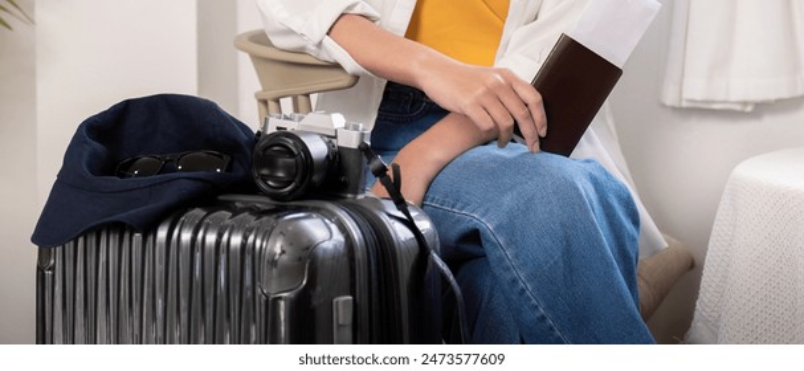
> Are the camera and the spot at 310,20 separated by more than 4 m?
No.
> distance camera the passport cover @ 572,92
Measure in m. Roughly is fine. Just the number.
1.9
> How far does the camera lens @ 292,163 lie from the point of view of this shot in m? Roughly is fine. Just the number.
1.6
> Tell me the distance from the viewpoint to the hard shell suitcase @ 247,278. Measure in m. Roughly is fine. Just the number.
1.5
> Not the pixel distance, the real one: how far is the passport cover @ 572,92 from the camera lens @ 292,163 in m? Roughly is fine. Just the number.
0.4
> Quick one: depth of the vintage film camera @ 310,157 in m? Roughly is fine. Just the number.
1.6
